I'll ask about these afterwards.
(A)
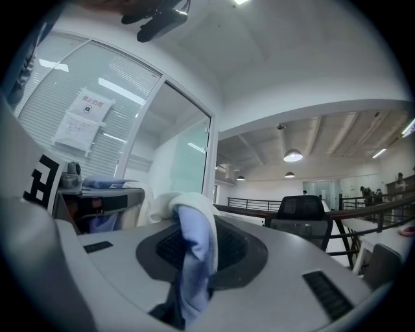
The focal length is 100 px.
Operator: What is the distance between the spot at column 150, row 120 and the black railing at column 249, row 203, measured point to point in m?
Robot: About 7.33 metres
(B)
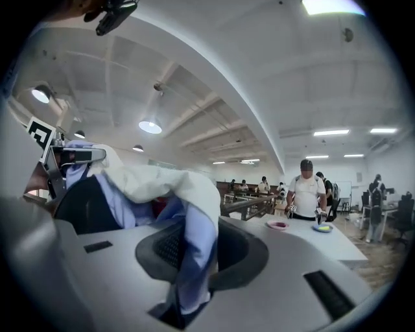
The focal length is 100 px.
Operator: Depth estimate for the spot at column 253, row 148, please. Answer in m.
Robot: About 5.75 metres
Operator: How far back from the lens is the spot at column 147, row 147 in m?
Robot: About 5.47 metres
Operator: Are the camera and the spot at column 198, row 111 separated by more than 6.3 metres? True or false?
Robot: False
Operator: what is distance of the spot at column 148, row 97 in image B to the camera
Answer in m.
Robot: About 2.63 metres
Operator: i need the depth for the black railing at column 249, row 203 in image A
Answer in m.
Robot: About 6.41 metres
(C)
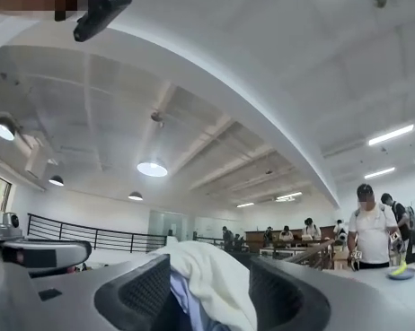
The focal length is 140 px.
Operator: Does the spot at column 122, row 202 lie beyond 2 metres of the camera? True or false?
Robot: True
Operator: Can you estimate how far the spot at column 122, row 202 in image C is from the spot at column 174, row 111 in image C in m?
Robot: About 4.54 metres
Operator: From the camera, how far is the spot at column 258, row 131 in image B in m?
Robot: About 1.59 metres
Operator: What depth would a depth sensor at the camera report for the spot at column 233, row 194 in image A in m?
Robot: About 7.36 metres
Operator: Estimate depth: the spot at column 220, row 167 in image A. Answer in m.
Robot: About 4.76 metres
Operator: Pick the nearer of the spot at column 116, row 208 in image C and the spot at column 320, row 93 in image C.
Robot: The spot at column 320, row 93 in image C
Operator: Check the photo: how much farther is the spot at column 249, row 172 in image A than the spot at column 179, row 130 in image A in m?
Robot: About 5.67 metres
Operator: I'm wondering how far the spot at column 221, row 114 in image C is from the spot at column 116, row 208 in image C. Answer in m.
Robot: About 5.44 metres
